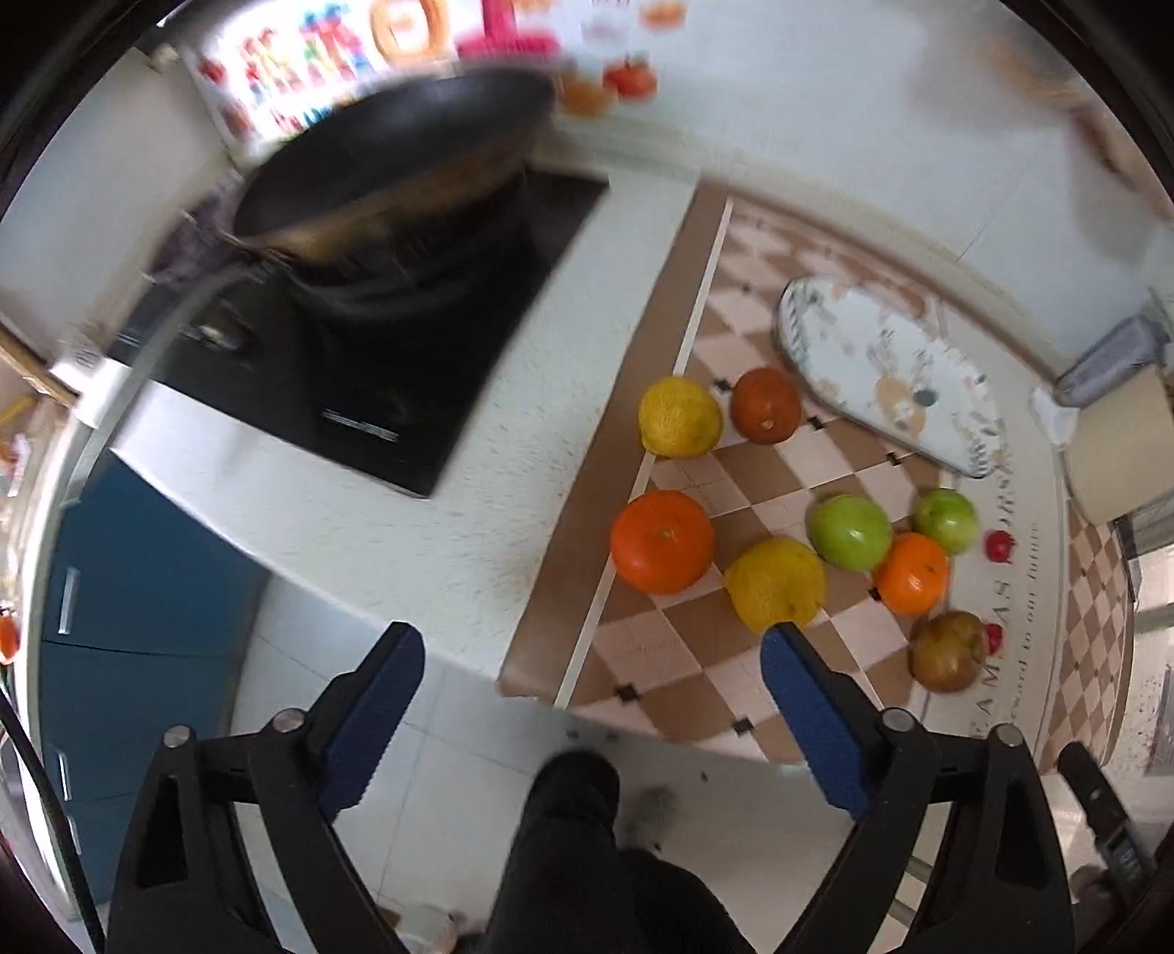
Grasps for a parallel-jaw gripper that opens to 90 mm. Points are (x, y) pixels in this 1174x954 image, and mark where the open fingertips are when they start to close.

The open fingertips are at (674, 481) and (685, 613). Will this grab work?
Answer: Yes

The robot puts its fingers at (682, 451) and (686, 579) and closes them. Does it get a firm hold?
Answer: No

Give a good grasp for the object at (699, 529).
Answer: [[609, 503], [707, 591]]

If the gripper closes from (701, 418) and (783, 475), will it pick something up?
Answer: No

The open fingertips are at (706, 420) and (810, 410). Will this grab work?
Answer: No

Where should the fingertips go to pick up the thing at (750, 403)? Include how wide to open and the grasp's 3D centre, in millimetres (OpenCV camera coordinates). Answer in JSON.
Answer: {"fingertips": [[752, 467], [758, 365]], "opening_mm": 87, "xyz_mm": [120, -62, 306]}

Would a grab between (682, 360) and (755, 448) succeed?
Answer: No

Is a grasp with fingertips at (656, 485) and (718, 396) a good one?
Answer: Yes

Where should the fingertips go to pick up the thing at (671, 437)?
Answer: [[624, 407], [727, 453]]

